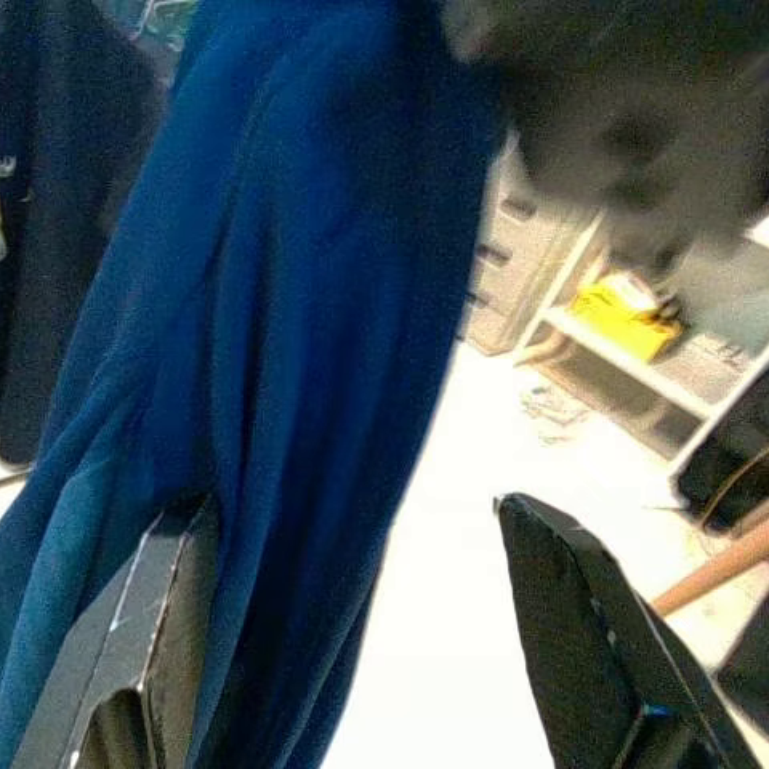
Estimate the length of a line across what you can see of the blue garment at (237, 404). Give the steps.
Real size ≈ 5.9 cm
Edges: (69, 353), (414, 459)
Size in the image = √((414 − 69)² + (459 − 353)²) = 361 px
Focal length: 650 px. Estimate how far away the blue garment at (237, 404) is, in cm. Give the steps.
Distance from the camera = focal length × real size / size in the image = 650 × 5.9 / 361 = 10.6 cm
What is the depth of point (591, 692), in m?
0.078
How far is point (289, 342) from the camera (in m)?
0.104
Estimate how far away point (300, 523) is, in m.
0.104
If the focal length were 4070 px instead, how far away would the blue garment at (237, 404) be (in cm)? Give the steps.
Distance from the camera = focal length × real size / size in the image = 4070 × 5.9 / 361 = 66.5 cm
